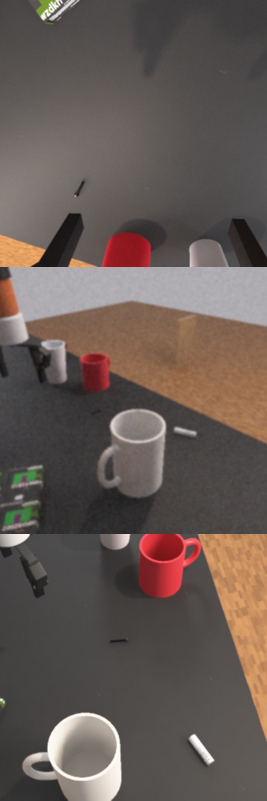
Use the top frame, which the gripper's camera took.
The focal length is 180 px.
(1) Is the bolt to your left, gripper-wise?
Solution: Yes.
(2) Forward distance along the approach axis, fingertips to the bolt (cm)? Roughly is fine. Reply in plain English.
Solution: Ignoring sideways offset, the bolt is ahead of the fingertips along the approach axis by 11 cm.
